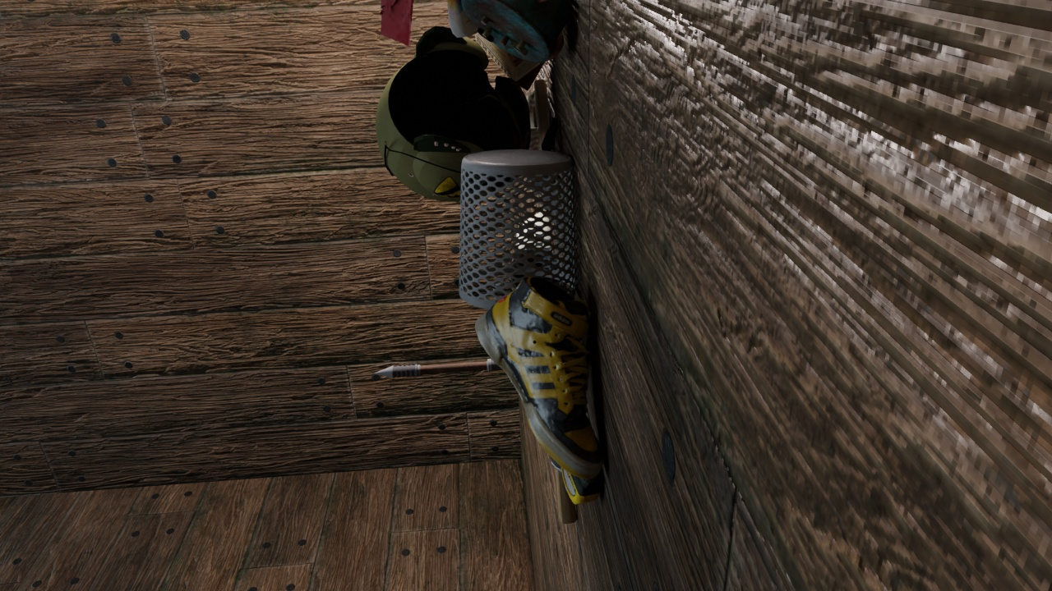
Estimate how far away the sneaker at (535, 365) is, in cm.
86.2
